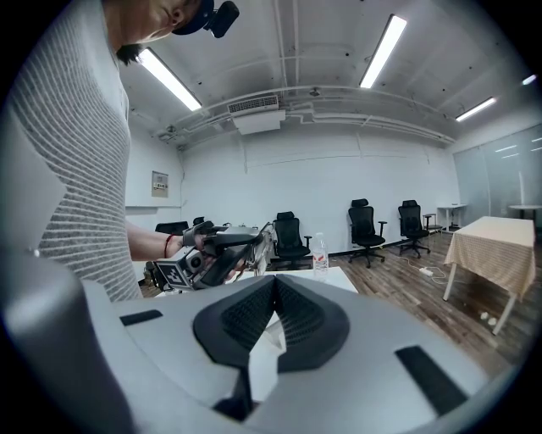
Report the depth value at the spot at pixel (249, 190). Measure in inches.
Approximately 102.5 in.

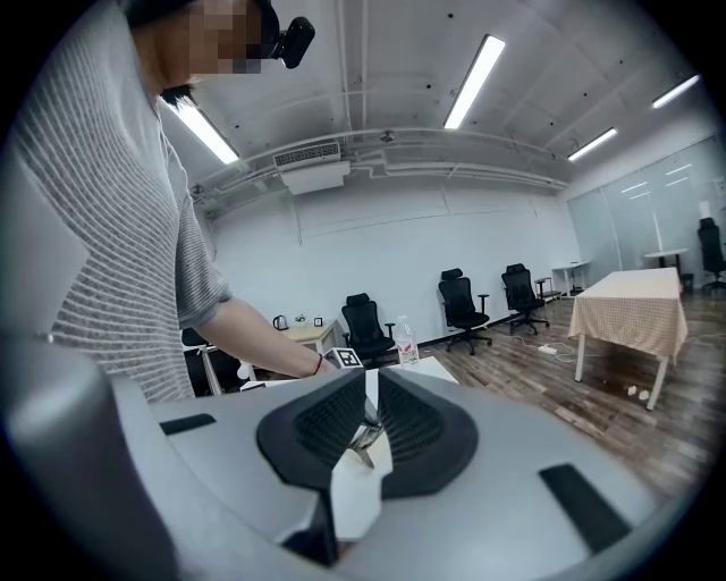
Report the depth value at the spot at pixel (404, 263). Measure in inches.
Approximately 101.9 in.

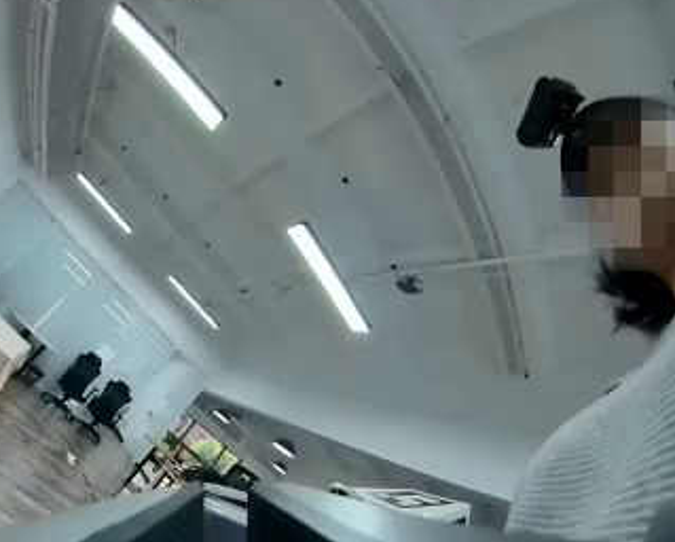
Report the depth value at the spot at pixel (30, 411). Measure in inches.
Approximately 88.3 in.

